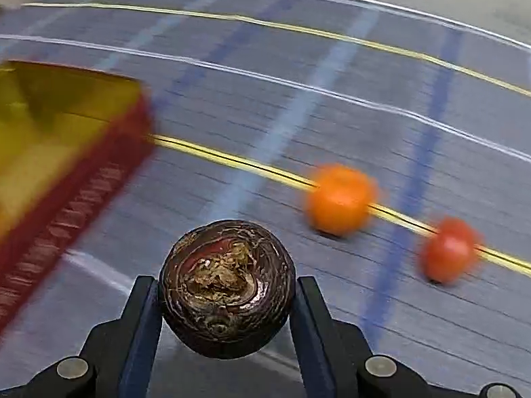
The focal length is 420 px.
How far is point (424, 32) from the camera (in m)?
0.40
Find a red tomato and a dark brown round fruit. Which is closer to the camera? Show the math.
Red tomato: pixel (451, 250), depth: about 18.0 cm
Dark brown round fruit: pixel (226, 287), depth: about 10.3 cm
Compare the depths: 10.3 < 18.0
Closer: dark brown round fruit
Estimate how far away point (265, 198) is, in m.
0.25
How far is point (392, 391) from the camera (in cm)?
6.7
